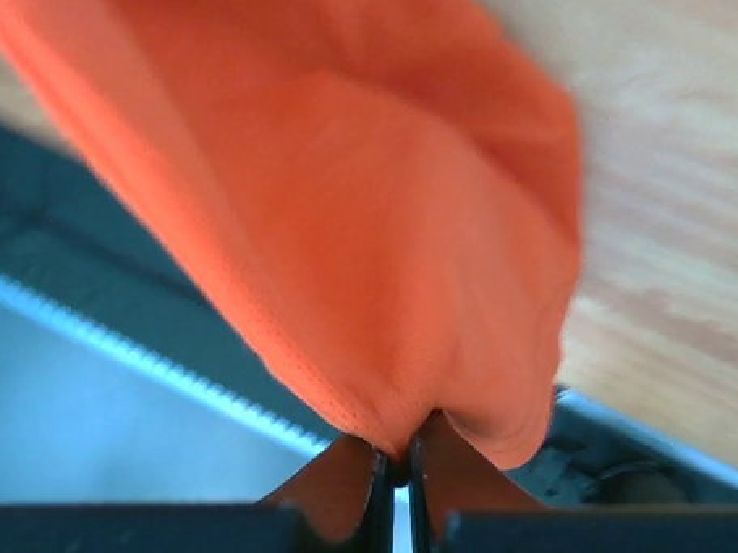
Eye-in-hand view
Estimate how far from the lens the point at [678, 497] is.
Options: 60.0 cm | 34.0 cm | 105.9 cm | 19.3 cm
34.0 cm
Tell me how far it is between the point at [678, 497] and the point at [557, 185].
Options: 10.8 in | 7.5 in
7.5 in
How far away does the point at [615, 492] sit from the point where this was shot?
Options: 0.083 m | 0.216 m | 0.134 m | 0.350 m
0.350 m
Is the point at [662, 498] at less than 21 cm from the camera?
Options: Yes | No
No
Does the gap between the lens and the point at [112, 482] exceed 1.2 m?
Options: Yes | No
No
